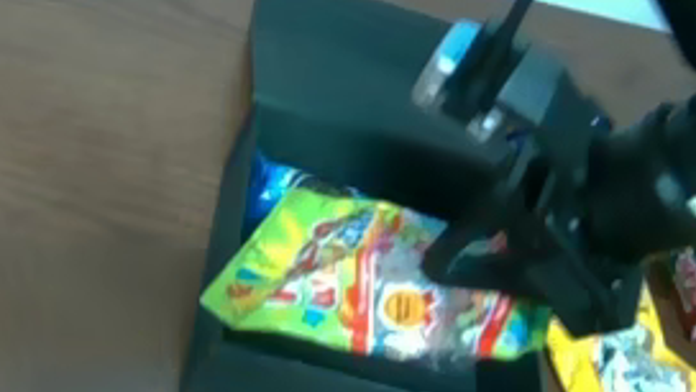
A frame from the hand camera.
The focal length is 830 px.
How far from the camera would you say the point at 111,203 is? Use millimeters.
547 mm
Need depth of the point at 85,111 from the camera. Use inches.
22.9 in
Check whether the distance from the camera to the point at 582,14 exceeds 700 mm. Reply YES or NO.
YES
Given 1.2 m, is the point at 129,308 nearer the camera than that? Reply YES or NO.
YES
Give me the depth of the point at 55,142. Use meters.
0.558 m
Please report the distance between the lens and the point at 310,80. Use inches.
26.8 in
